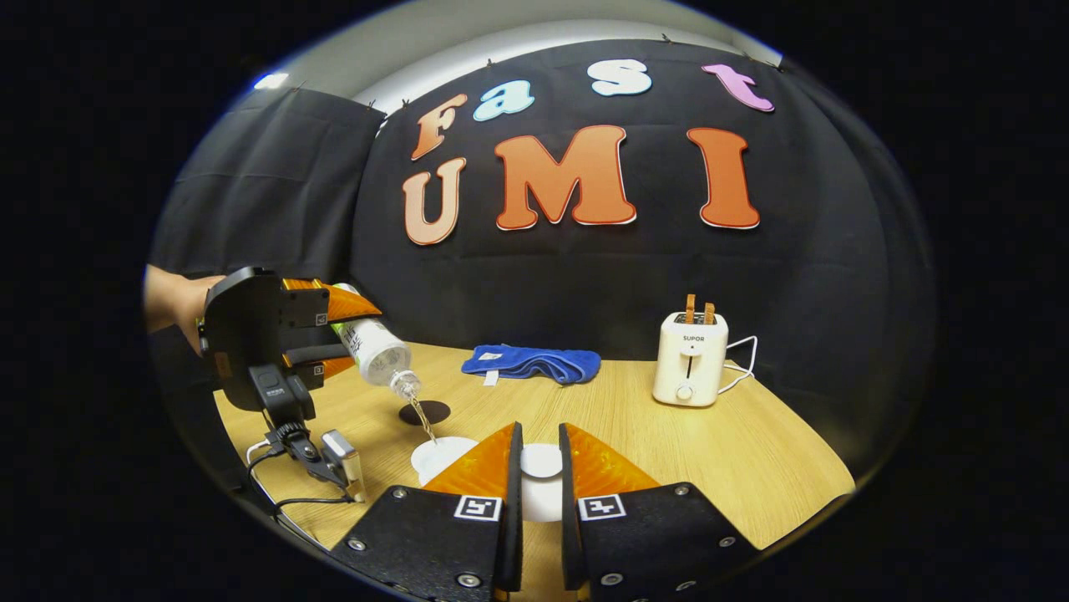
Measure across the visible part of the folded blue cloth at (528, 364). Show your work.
True span ≈ 34.3 cm
Opposite edges: (463, 364), (600, 364)
Span in pixels = 600 − 463 = 137 px
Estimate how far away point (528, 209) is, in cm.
65.4
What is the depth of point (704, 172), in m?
0.437
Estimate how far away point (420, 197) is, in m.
0.806
